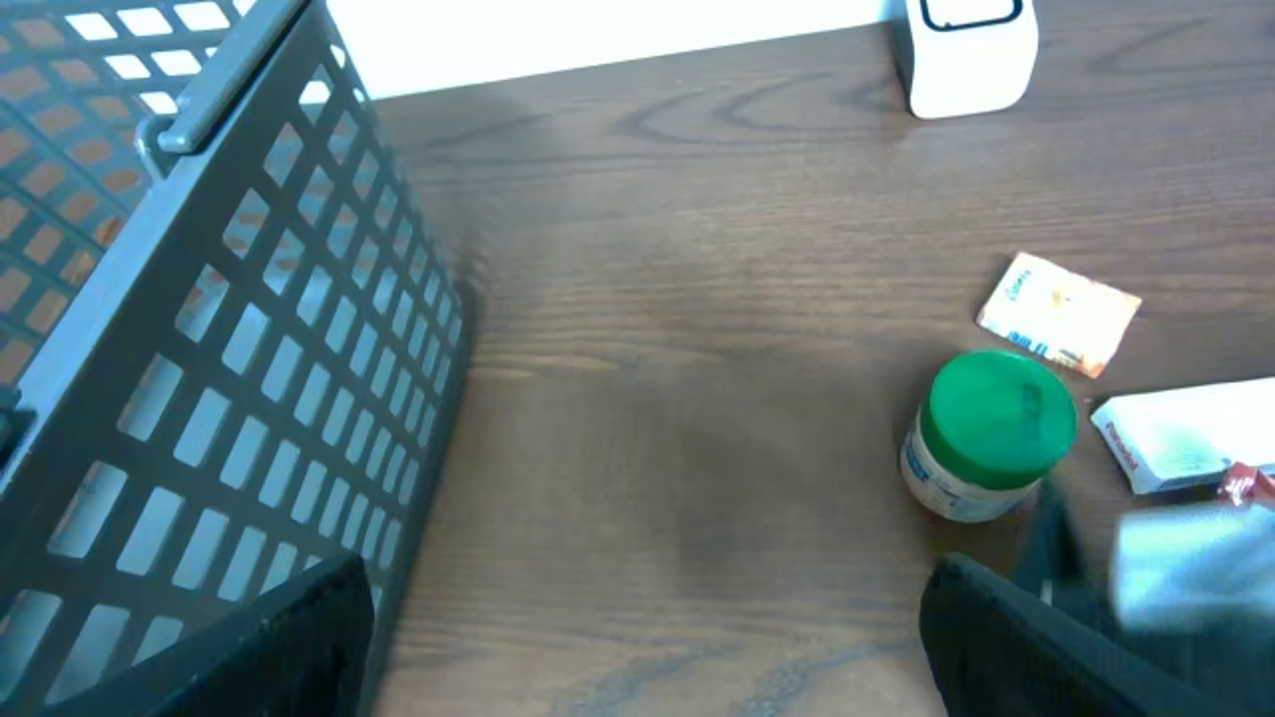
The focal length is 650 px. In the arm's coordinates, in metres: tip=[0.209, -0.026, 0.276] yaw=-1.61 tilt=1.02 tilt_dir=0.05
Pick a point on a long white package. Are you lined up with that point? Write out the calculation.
Long white package: pixel (1184, 431)
Where the gripper would land if it went straight down: (719, 709)
Gap right in the picture ≈ 0.259 m
Gap up in the picture ≈ 0.129 m
Picture right, in the arm's axes = (cos(yaw), sin(yaw)) = (cos(-1.61), sin(-1.61)) = (-0.039, -0.999)
Picture up, in the arm's axes = (-sin(yaw), cos(yaw)) = (0.999, -0.039)
Move = gap right * picture right + gap up * picture up = 0.259 * (-0.039, -0.999) + 0.129 * (0.999, -0.039) = (0.119, -0.264) m
Target = tip + move = (0.209, -0.026) + (0.119, -0.264) = (0.328, -0.290) m
Length of the move = sqrt(0.119^2 + (-0.264)^2) = 0.290 m
Lined up (within 0.02 m)? 0.290 >= 0.02, so no
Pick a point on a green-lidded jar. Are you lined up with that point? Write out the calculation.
Green-lidded jar: pixel (989, 439)
Where the gripper would land if it went straight down: (719, 709)
Gap right in the picture ≈ 0.137 m
Gap up in the picture ≈ 0.107 m
Picture right, in the arm's axes = (cos(yaw), sin(yaw)) = (cos(-1.61), sin(-1.61)) = (-0.039, -0.999)
Picture up, in the arm's axes = (-sin(yaw), cos(yaw)) = (0.999, -0.039)
Move = gap right * picture right + gap up * picture up = 0.137 * (-0.039, -0.999) + 0.107 * (0.999, -0.039) = (0.102, -0.141) m
Target = tip + move = (0.209, -0.026) + (0.102, -0.141) = (0.311, -0.167) m
Length of the move = sqrt(0.102^2 + (-0.141)^2) = 0.174 m
Lined up (within 0.02 m)? 0.174 >= 0.02, so no
